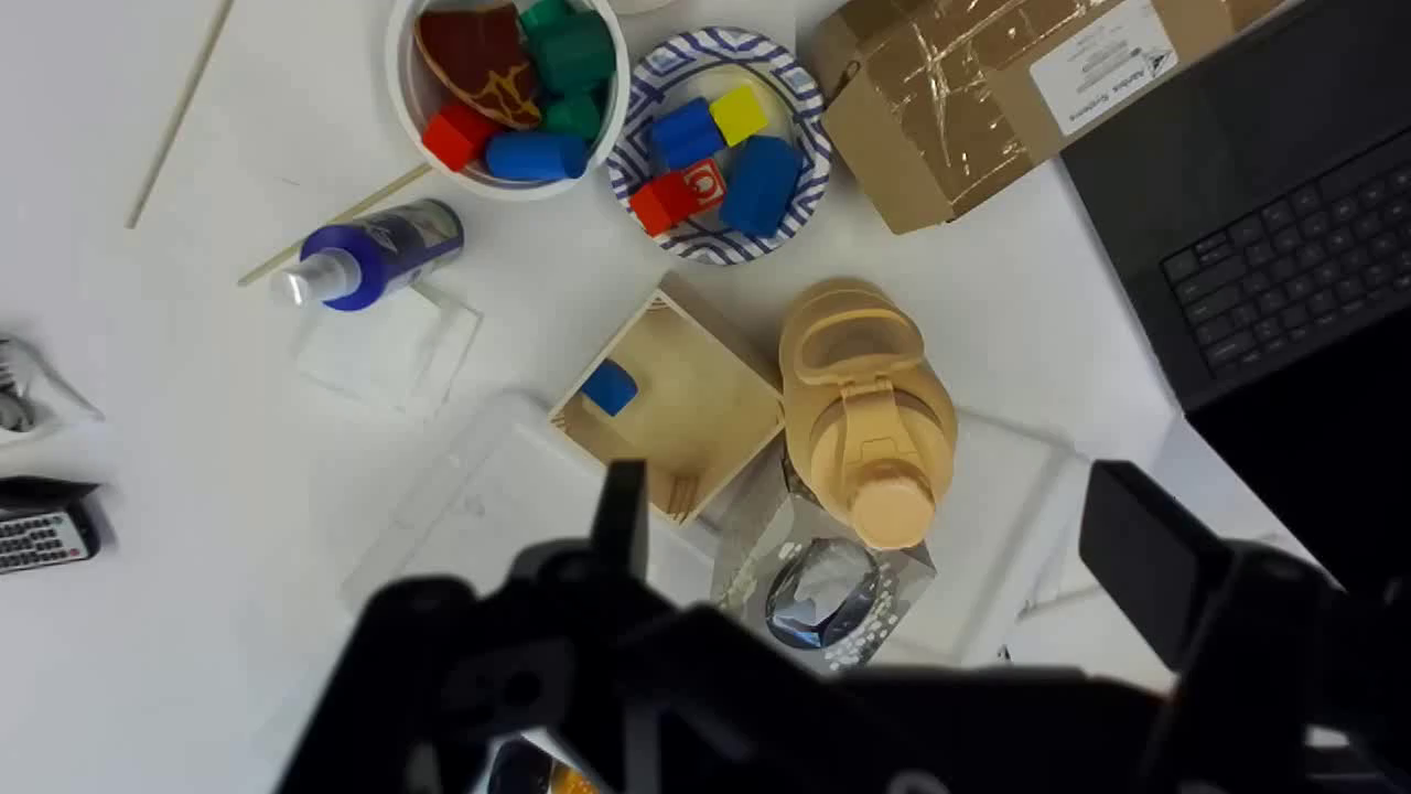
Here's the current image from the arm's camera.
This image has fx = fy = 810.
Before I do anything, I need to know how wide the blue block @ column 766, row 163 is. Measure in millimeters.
44 mm, roughly.
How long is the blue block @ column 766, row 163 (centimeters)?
Roughly 6.6 cm at its longest.
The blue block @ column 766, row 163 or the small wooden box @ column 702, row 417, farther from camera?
The small wooden box is farther.
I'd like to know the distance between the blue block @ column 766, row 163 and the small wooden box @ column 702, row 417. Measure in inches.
Close to 7.9 in.
